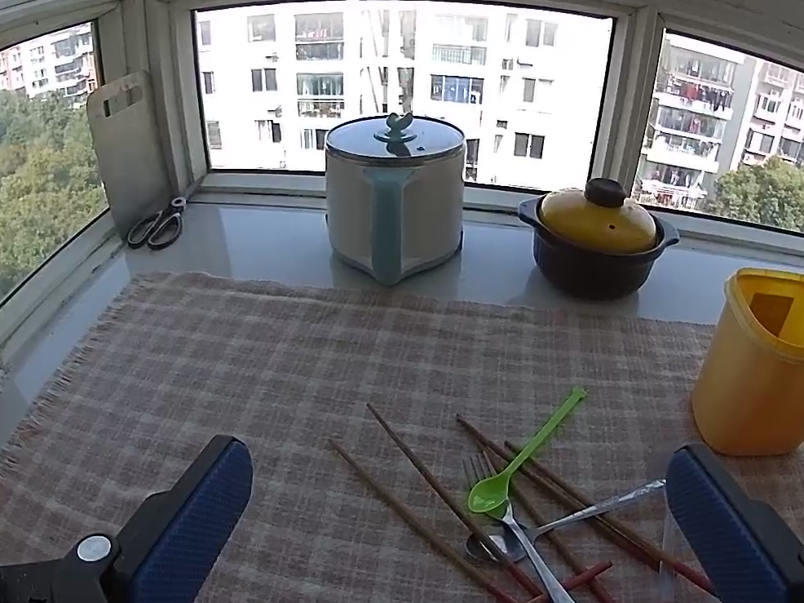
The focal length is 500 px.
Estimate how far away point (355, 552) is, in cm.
31.9
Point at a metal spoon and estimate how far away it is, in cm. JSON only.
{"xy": [583, 512], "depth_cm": 34.3}
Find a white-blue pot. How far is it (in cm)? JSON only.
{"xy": [395, 194], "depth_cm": 49.6}
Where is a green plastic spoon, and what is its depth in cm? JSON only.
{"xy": [518, 463], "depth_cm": 37.8}
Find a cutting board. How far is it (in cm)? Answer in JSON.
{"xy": [126, 145], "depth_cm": 60.2}
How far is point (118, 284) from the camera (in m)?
0.550
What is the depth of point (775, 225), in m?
0.738
